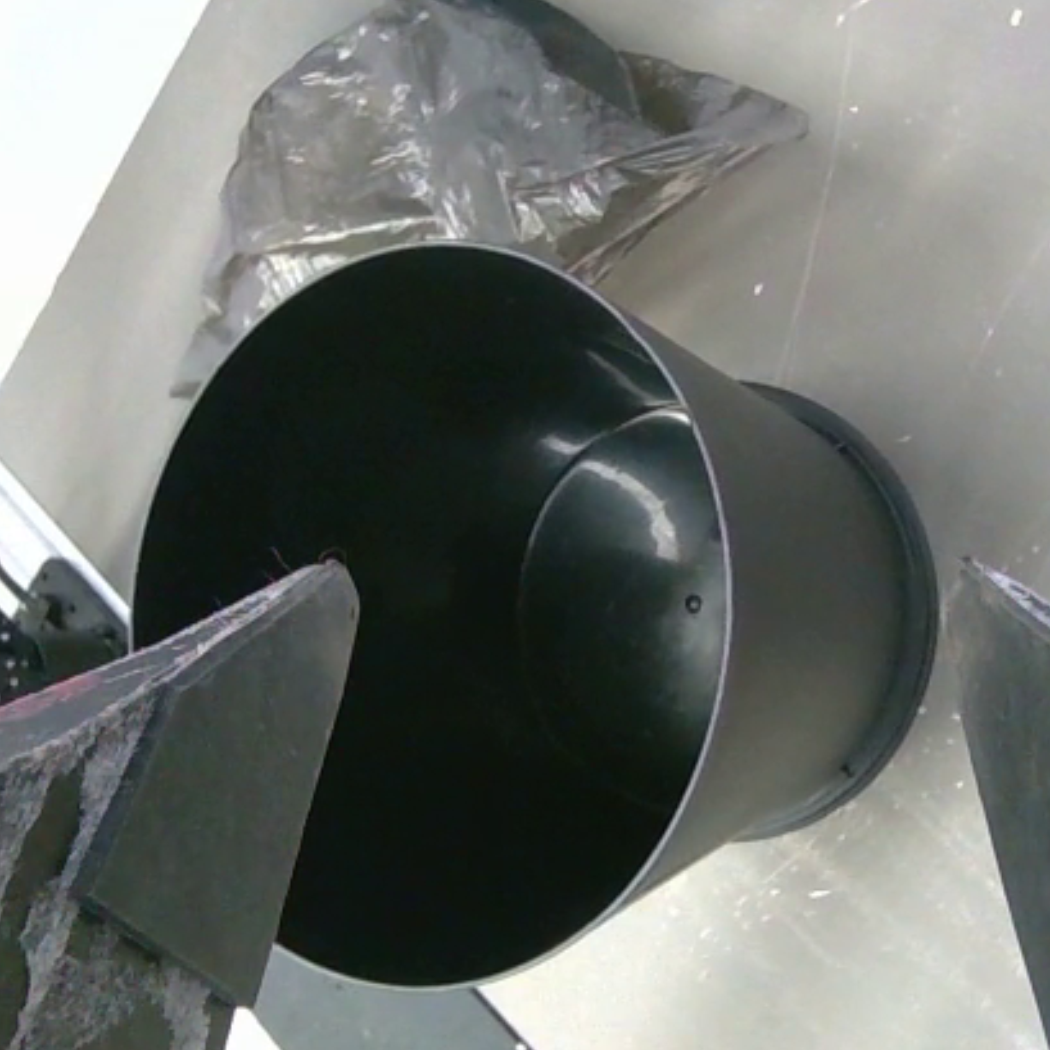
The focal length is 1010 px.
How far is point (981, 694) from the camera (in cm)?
13.6
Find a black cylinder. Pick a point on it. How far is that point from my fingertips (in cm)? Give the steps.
Where the fingertips would meet: pixel (647, 584), depth ≈ 14.9 cm
Black cylinder: pixel (648, 578), depth ≈ 52.4 cm
Forward = object depth − fingertip depth = 52.4 − 14.9 = 37.5 cm
Right of the fingertips ≈ -0.9 cm
Down from the fingertips ≈ 4.8 cm
Straight-line distance = √(forward² + right² + down²) = √(37.5² + (-0.9)² + 4.8²) = 37.8 cm
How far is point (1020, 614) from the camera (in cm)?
12.2
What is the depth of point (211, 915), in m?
0.103
